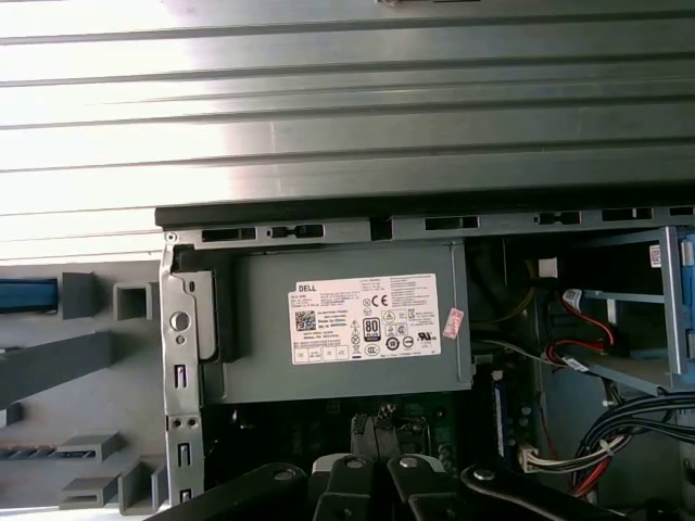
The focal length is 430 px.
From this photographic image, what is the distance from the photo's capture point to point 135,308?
0.347 metres

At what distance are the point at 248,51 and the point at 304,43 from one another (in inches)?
2.00

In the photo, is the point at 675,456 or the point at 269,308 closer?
the point at 269,308

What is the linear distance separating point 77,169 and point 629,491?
0.563m

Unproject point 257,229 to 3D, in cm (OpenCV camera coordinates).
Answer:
(-4.4, -1.8, 21.2)

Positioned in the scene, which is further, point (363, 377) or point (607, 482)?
point (607, 482)

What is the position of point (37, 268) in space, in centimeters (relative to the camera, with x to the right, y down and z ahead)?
(-27.0, 0.3, 36.9)

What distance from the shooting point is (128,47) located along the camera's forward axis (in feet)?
1.243

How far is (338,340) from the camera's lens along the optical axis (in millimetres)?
221

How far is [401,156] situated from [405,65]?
0.083 m

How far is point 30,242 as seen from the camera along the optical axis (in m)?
0.374

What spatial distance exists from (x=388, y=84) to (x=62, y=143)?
29.4cm

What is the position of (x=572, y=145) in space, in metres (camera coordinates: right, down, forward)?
(0.203, -0.107, 0.384)

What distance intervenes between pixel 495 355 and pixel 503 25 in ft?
0.971

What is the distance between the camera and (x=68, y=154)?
14.81 inches

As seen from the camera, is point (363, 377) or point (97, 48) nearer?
point (363, 377)

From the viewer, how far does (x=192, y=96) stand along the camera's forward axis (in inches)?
14.93

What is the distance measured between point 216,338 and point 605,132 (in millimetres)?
378

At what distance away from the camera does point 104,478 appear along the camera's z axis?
1.173ft

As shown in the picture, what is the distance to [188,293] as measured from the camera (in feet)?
0.681

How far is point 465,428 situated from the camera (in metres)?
0.358
